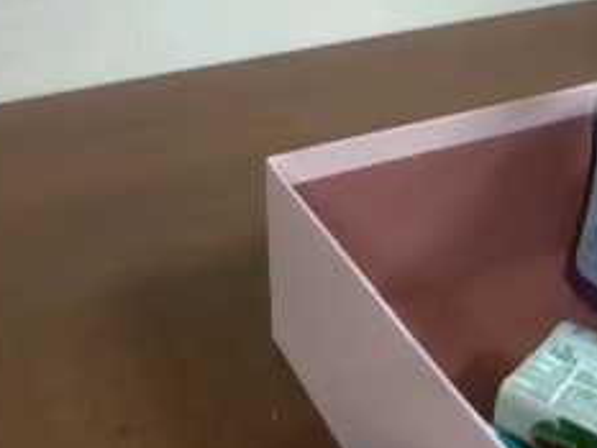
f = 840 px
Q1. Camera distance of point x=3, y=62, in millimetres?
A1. 589 mm

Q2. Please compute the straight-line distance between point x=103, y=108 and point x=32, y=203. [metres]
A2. 0.129 m

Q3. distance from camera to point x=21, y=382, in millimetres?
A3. 360 mm

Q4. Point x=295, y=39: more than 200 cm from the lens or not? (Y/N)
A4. N

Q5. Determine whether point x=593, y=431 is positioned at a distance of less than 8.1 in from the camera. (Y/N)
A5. N

